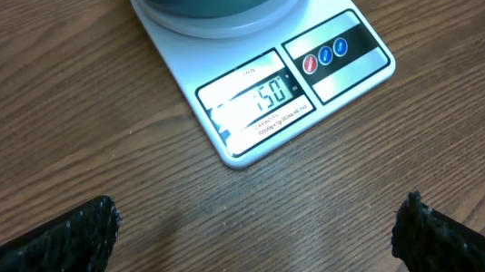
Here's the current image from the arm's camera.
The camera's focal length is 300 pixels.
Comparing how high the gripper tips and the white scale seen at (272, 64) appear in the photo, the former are lower.
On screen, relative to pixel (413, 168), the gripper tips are lower.
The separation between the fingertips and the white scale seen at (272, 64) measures 13.7 centimeters.
